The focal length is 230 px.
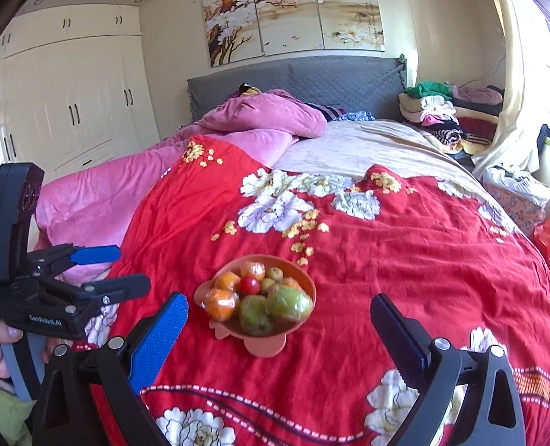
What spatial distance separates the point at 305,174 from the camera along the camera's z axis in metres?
0.64

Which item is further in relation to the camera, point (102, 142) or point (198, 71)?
point (198, 71)

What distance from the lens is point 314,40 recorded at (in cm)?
165.2

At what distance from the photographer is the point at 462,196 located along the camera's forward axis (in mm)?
429

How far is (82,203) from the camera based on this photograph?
41.5 cm

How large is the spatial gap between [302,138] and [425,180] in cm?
77.0

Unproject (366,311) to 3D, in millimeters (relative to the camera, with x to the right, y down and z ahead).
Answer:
(111, 106, 245)

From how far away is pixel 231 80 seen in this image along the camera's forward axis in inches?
74.73

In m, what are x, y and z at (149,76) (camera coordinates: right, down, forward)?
(-1.593, -1.883, 2.126)

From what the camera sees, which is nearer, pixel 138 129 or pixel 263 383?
pixel 263 383

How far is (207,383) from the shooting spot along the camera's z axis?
20.2cm

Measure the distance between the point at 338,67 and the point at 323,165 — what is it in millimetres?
1548

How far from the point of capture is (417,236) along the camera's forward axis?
329 millimetres

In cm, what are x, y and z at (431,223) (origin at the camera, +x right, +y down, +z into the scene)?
(30.5, -0.3, 37.2)

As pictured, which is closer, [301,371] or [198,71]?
[301,371]

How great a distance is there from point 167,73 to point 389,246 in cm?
294.2

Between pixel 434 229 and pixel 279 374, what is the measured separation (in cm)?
34.9

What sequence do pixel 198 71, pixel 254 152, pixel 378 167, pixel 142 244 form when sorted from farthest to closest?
pixel 198 71
pixel 254 152
pixel 378 167
pixel 142 244

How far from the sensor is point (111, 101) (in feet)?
5.89

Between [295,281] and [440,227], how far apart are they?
30.6cm

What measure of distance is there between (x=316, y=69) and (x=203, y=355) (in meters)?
2.18

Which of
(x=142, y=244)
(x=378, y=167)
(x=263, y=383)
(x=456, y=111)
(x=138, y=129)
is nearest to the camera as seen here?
(x=263, y=383)

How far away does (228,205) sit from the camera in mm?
539
